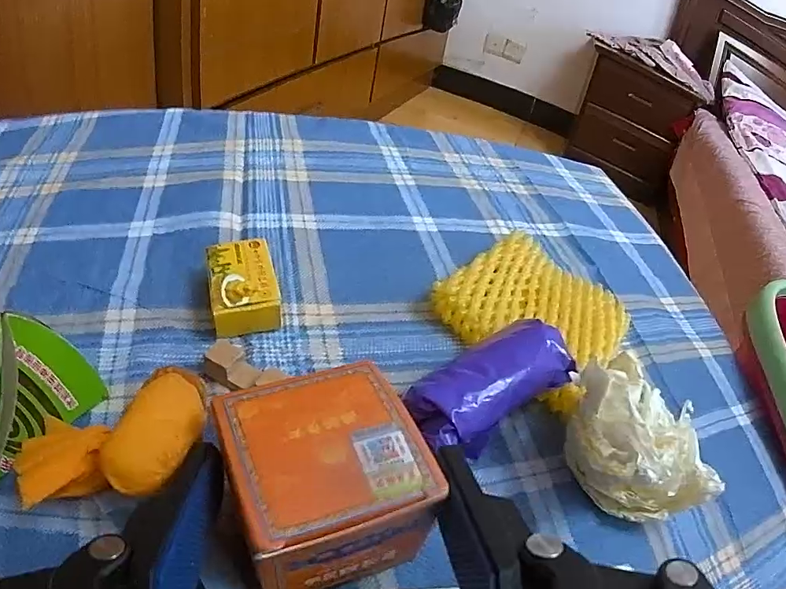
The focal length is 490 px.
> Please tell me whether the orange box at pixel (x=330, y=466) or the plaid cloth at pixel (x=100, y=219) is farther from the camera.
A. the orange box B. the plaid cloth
B
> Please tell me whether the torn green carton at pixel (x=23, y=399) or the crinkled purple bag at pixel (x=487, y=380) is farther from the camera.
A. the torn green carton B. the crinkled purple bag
B
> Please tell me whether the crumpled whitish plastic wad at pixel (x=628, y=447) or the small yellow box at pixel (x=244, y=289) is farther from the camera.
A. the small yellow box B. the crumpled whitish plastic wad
A
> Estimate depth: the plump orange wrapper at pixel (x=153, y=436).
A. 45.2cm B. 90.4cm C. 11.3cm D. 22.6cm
C
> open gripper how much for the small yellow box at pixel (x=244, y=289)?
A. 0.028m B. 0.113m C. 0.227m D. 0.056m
A
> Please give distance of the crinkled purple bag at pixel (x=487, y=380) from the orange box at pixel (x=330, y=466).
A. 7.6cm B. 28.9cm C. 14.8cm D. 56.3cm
A
